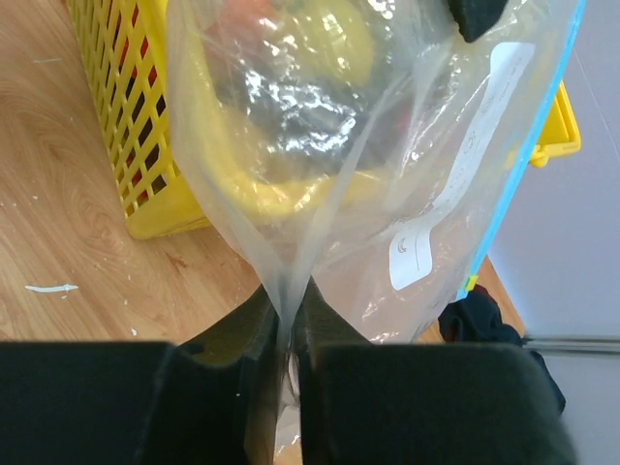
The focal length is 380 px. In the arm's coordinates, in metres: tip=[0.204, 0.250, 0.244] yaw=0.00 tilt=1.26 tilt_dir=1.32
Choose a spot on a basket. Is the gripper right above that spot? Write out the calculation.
Basket: at (119, 33)
Where the gripper would land: (135, 315)
Gap right in the picture ~ -0.064 m
Gap up in the picture ~ 0.162 m
Picture right, in the arm's axes = (cos(yaw), sin(yaw)) = (cos(0.00), sin(0.00)) = (1.000, 0.000)
Picture up, in the arm's axes = (-sin(yaw), cos(yaw)) = (0.000, 1.000)
Move = gap right * picture right + gap up * picture up = -0.064 * (1.000, 0.000) + 0.162 * (0.000, 1.000) = (-0.064, 0.162) m
Goal = tip + move = (0.204, 0.250) + (-0.064, 0.162) = (0.140, 0.412) m
Distance to move = sqrt((-0.064)**2 + 0.162**2) = 0.174 m
Lined up (within 0.02 m)? 0.174 >= 0.02, so no
